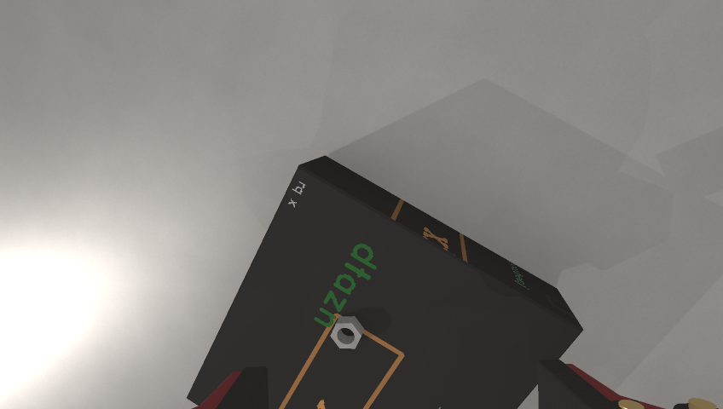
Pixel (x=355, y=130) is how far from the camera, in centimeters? Somewhere near 15.7 cm.
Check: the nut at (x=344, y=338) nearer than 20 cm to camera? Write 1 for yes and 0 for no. 1
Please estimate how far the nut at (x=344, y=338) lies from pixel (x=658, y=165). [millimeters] The distance is about 126 mm.
